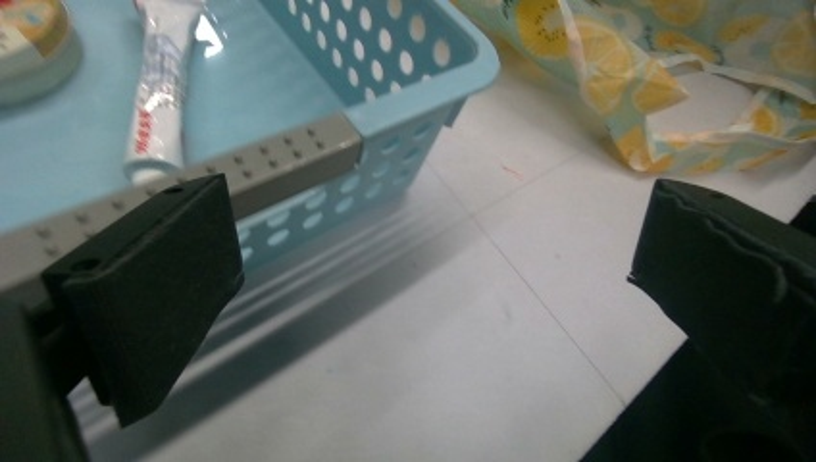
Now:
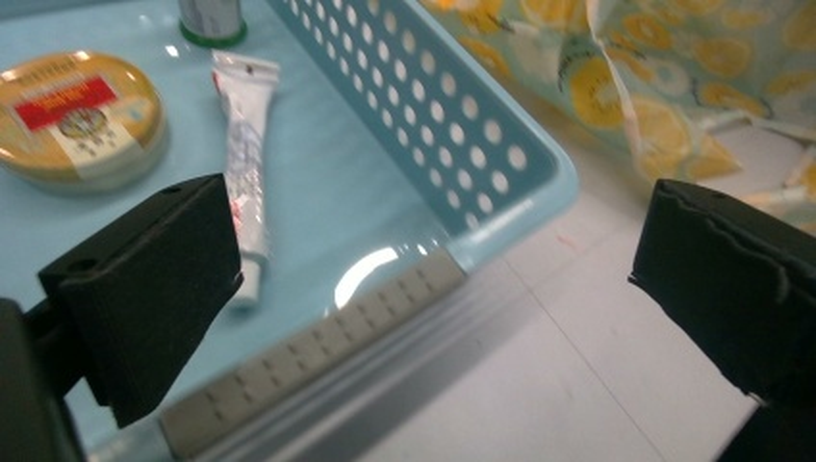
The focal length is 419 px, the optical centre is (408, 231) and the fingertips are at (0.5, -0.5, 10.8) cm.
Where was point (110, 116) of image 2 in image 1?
[3, 19]
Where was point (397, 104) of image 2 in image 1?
[313, 3]
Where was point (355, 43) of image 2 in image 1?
out of view
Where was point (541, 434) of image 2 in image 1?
[476, 351]
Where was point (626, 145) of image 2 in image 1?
[573, 75]
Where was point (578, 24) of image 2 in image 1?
out of view
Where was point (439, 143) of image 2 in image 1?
[352, 35]
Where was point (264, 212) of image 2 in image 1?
[181, 123]
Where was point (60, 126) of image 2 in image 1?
out of view
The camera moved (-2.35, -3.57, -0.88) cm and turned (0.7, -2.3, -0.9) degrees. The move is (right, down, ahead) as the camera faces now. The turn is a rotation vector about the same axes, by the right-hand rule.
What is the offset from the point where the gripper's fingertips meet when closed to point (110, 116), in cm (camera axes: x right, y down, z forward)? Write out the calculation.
In image 1: (3, 19)
Lens distortion: small
Corrected for the turn = (3, 19) rotated by (-0.7, 2.3, 0.9) degrees = (40, 27)
Disparity in y = 27 - 116 = -89 px
Pixels from centre = 27 - 231 = -204 px
Depth = (focal length × move down - pixels from centre × move ahead) / disparity = (419 × (-3.57) - (-204) × (-0.88)) / (-89) = (-1495.83 - 179.52) / (-89) = -1675.35 / (-89) = 18.8 cm
Right of the camera ≈ -13.5 cm
Down from the camera ≈ -5.2 cm
From the fingertips = (right, down, depth) - fingertips = (-13.5, -5.2, 18.8) - (0.5, -0.5, 10.8) = (-14.0, -4.7, 8.0) cm
Is that point where the fingertips would close? no
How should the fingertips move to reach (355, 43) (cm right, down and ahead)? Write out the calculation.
In image 1: out of view, so can't triangulate
Estimated depth ≈ 22.2 cm
Right of the camera = (x - centre x) × depth / focal length = (355 - 408) × 22.2 / 419 = -2.8 cm
Down from the camera = (y - centre y) × depth / focal length = (43 - 231) × 22.2 / 419 = -10.0 cm
From the fingertips = (right, down, depth) - fingertips = (-2.8, -10.0, 22.2) - (0.5, -0.5, 10.8) = (-3.3, -9.5, 11.4) cm
Is that point where the fingertips would close? no
